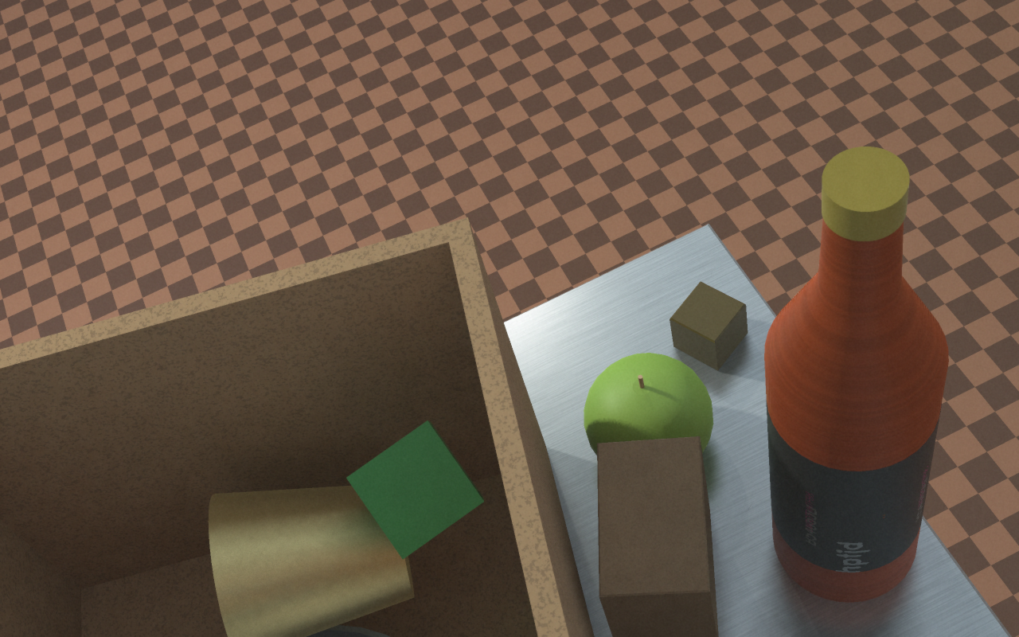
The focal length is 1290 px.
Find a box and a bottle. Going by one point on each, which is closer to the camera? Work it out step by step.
Box: pixel (655, 539), depth ≈ 62.3 cm
Bottle: pixel (853, 393), depth ≈ 51.8 cm
Depths: 51.8 < 62.3
Closer to the camera: bottle
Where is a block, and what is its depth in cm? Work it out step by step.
Position in the image: (415, 489)
Edge pixels: (374, 518), (457, 460)
Size in pixels = √((457 - 374)² + (518 - 460)²) = 101 px
True size ≈ 4.7 cm
Distance = focal length · true size / size in pixels = 1290 · 4.7 / 101 = 60.0 cm
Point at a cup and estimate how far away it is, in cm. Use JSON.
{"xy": [300, 561], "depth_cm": 62.5}
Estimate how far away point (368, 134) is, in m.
2.101
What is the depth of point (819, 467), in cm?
56.4
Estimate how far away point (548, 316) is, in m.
0.817
